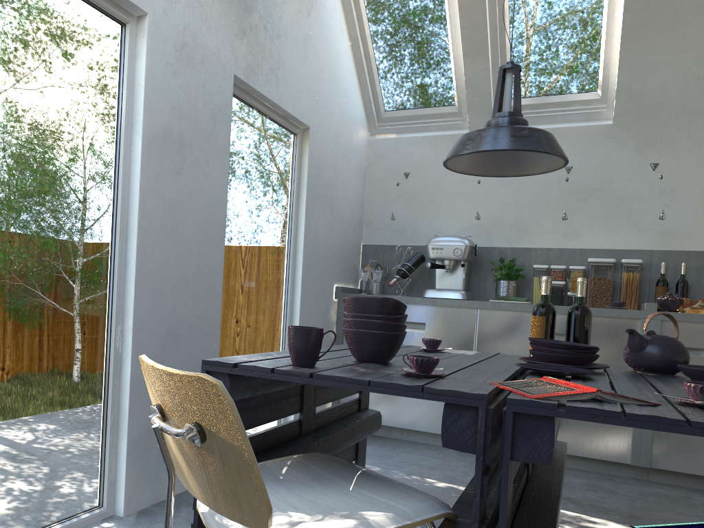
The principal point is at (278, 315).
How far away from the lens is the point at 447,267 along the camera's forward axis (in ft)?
14.5

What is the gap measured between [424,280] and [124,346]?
293 centimetres

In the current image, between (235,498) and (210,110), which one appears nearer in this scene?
(235,498)

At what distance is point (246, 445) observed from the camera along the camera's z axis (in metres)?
1.17

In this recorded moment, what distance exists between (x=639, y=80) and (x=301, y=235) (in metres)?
2.45

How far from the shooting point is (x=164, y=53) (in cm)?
262

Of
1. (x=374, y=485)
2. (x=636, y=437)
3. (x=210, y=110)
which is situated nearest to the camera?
(x=374, y=485)

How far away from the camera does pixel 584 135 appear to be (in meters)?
4.31

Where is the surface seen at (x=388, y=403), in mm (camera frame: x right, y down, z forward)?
(806, 643, 4401)

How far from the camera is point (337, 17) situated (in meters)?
4.30

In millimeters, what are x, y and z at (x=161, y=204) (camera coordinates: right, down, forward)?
(-508, -491, 2666)

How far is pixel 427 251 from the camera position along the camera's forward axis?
175 inches

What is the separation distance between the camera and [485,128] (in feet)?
6.80

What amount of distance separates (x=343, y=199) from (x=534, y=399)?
11.4ft

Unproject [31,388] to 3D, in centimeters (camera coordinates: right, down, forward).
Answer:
(-91, 27, 220)

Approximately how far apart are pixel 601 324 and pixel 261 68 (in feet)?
8.49

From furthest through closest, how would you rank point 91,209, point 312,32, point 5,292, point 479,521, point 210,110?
point 312,32
point 210,110
point 91,209
point 5,292
point 479,521

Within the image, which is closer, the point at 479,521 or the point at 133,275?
the point at 479,521

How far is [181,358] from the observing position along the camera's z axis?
9.40 ft

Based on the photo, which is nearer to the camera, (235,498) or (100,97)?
(235,498)

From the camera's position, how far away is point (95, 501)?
254 cm

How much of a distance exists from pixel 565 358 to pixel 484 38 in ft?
9.64

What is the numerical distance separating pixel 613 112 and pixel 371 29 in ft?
5.97
